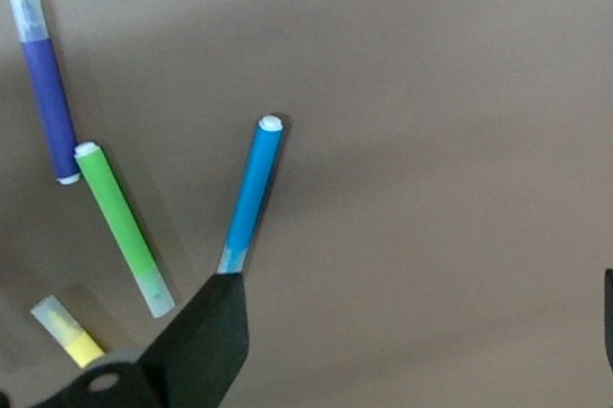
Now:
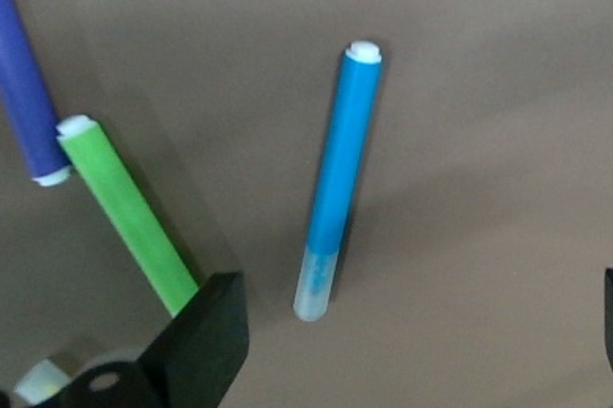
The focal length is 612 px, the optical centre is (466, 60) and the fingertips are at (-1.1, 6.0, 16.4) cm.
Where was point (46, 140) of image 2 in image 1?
[67, 156]
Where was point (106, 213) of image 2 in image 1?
[98, 204]
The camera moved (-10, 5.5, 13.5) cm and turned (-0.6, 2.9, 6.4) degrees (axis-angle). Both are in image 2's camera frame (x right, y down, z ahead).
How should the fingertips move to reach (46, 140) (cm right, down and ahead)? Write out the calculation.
In image 1: (67, 156)
Lens distortion: small
Corrected for the turn = (67, 156) rotated by (0.6, -2.9, -6.4) degrees = (36, 200)
Parallax in y = 200 - 140 = 60 px
Pixels from centre = 200 - 60 = 140 px
Depth = (focal length * move down - pixels from centre * move ahead) / parallax = (612 * 5.5 - 140 * 13.5) / 60 = (3366 - 1890) / 60 = 1476 / 60 = 24.6 cm
Right of the camera ≈ -17.1 cm
Down from the camera ≈ 3.3 cm
From the fingertips = (right, down, depth) - fingertips = (-17.1, 3.3, 24.6) - (-1.1, 6.0, 16.4) = (-16.0, -2.7, 8.2) cm
Between the fingers? no
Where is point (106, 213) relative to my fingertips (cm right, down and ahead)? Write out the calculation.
In image 1: (98, 204)
Lens distortion: small
Corrected for the turn = (98, 204) rotated by (0.6, -2.9, -6.4) degrees = (74, 245)
Parallax in x = 74 - 106 = -32 px
Pixels from centre = 74 - 466 = -392 px
Depth = (focal length * move right - pixels from centre * move ahead) / parallax = (612 * (-10) - (-392) * 13.5) / (-32) = (-6120 - (-5292)) / (-32) = -828 / (-32) = 25.9 cm
Right of the camera ≈ -15.4 cm
Down from the camera ≈ 6.5 cm
From the fingertips = (right, down, depth) - fingertips = (-15.4, 6.5, 25.9) - (-1.1, 6.0, 16.4) = (-14.3, 0.5, 9.5) cm
Between the fingers? no
